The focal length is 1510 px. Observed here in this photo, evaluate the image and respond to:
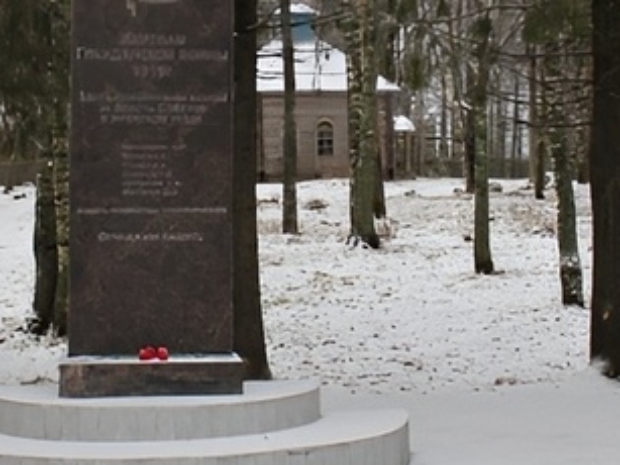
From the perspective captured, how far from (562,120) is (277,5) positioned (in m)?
8.68

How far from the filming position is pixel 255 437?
382 inches

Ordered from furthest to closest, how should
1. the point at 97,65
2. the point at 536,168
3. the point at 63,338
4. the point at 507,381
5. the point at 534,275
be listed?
the point at 536,168 > the point at 534,275 > the point at 63,338 > the point at 507,381 > the point at 97,65

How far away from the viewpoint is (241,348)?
42.6 feet

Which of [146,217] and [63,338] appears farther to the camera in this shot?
[63,338]

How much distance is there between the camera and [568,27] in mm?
13879

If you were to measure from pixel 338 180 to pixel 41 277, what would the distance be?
28.3 meters

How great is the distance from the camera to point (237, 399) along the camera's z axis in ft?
33.1

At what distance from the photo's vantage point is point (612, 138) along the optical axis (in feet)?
44.1

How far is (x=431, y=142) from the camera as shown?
3129 inches

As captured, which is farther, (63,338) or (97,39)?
(63,338)

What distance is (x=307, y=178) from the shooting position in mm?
51190

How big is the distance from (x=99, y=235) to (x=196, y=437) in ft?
5.44

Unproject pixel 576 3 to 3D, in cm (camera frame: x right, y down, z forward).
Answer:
(241, -207, 1361)

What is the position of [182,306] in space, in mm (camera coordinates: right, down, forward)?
(-883, 510, 10543)

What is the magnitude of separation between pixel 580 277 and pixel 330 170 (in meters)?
33.2

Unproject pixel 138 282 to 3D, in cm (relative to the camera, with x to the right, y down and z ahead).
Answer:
(-119, 34, 1052)

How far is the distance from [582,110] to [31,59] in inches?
501

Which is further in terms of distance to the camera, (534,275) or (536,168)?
(536,168)

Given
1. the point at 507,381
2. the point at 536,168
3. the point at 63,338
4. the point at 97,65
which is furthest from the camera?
the point at 536,168

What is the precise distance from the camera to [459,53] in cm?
1629

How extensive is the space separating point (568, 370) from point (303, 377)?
8.24 feet

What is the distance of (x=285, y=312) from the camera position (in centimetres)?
1836
